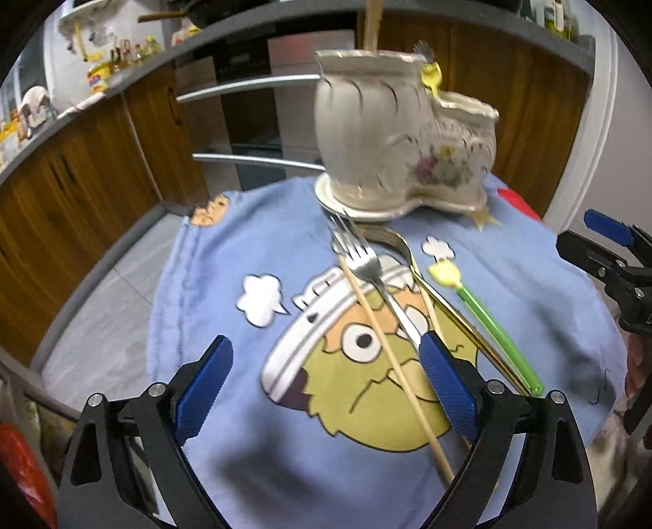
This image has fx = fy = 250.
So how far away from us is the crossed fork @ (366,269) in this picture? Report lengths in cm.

Approx. 19.4 cm.

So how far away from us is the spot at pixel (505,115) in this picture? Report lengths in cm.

Approx. 29.4 cm.

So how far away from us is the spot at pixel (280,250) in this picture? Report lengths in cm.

Approx. 20.8 cm.

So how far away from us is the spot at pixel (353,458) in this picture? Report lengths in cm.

Approx. 10.7 cm.

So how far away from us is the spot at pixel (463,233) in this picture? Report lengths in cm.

Approx. 21.8 cm.

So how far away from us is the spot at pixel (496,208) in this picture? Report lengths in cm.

Approx. 24.3 cm.

